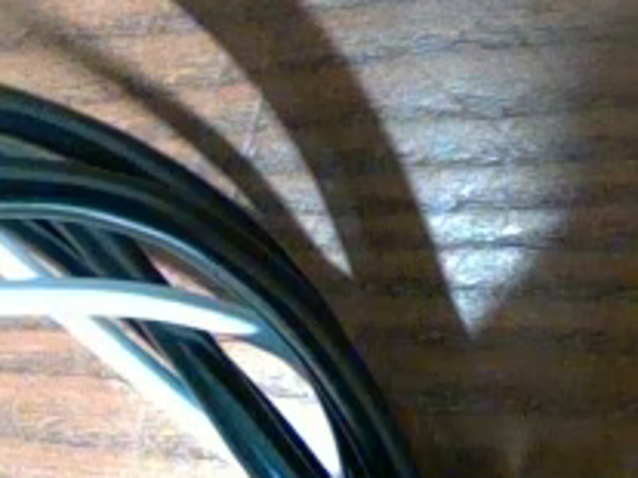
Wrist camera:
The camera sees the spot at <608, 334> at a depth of 8.3 cm.
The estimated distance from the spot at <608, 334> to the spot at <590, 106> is 2.0 cm.
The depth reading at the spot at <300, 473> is 8.8 cm.
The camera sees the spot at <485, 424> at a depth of 9.2 cm.
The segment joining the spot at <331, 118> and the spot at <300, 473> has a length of 3.1 cm.
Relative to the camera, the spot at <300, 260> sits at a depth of 9.6 cm.
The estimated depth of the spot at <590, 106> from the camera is 7.9 cm.
